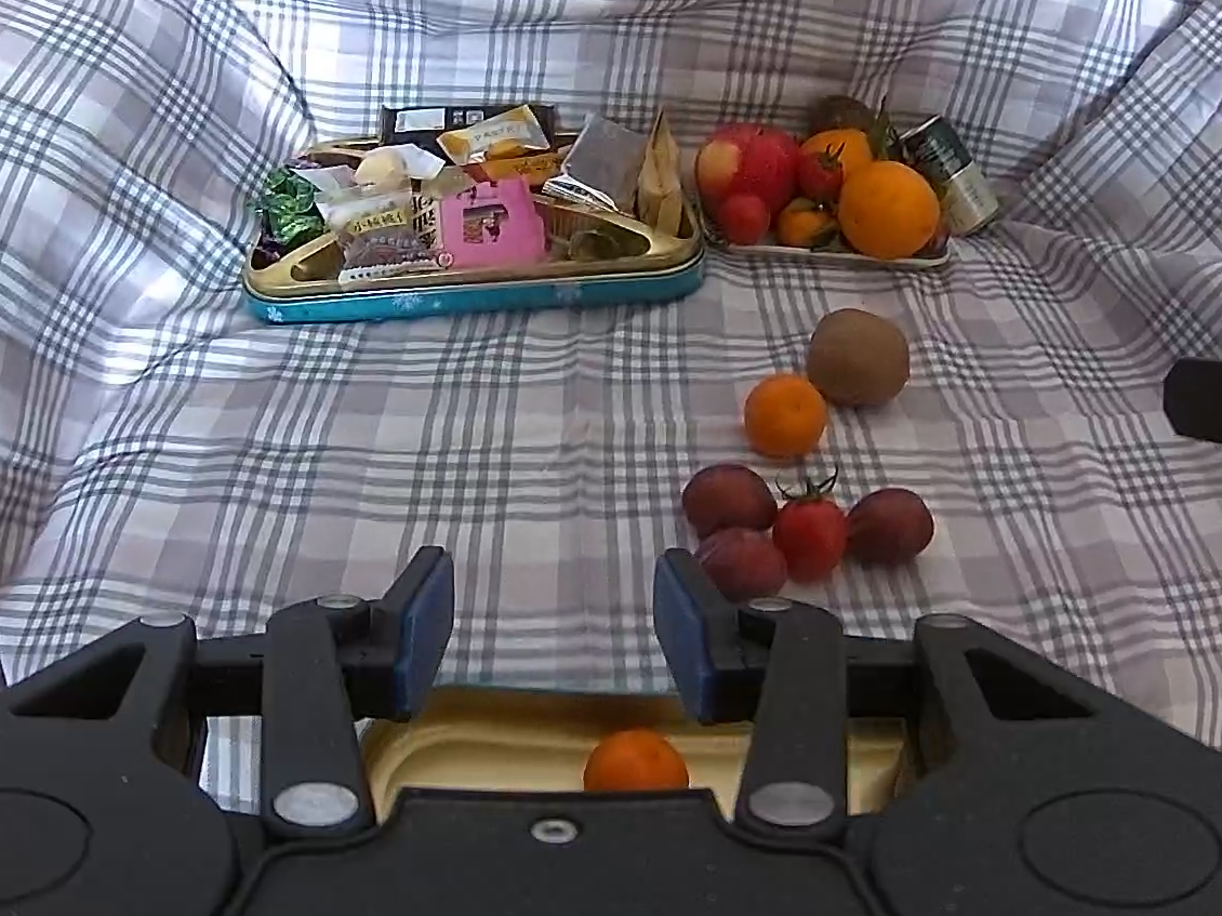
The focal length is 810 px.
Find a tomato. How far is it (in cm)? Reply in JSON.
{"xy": [808, 536], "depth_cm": 33.7}
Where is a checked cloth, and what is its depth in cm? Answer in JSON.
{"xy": [116, 430], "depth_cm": 42.4}
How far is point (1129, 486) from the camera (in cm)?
37.4
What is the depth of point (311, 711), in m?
0.075
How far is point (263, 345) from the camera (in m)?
0.476
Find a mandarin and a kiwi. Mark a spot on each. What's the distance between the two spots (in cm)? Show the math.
Mandarin: pixel (787, 417), depth ≈ 39.0 cm
Kiwi: pixel (859, 358), depth ≈ 41.3 cm
Difference across the image ≈ 5.6 cm
Depth difference = 41.3 - 39.0 = 2.3 cm
Total distance = sqrt(difference across the image^2 + depth difference^2) = sqrt(5.6^2 + 2.3^2) = 6.1 cm
